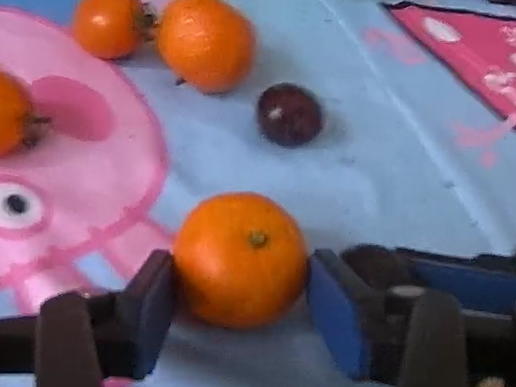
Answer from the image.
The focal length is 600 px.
how wide would u say the dark purple fruit at (291, 120) is
I need it in m.
=> The true width of the dark purple fruit at (291, 120) is 0.025 m.
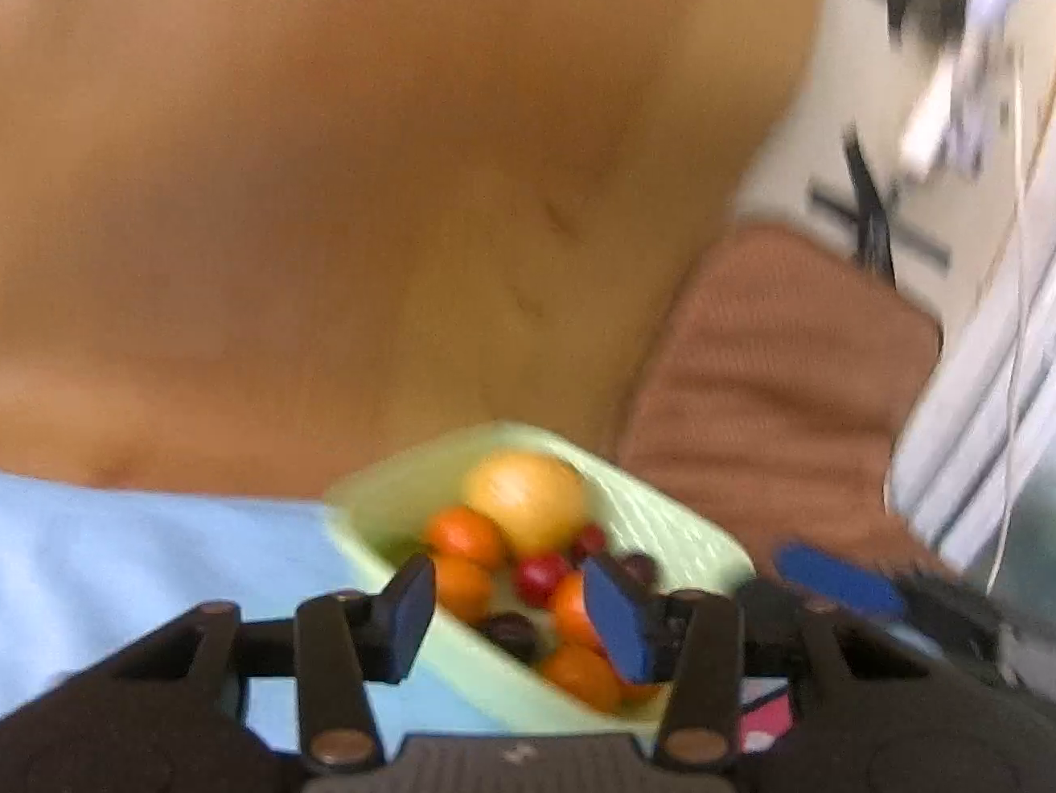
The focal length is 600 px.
how wide would u say the yellow fruit at (533, 493) is
I need it in m.
=> The true width of the yellow fruit at (533, 493) is 0.062 m.
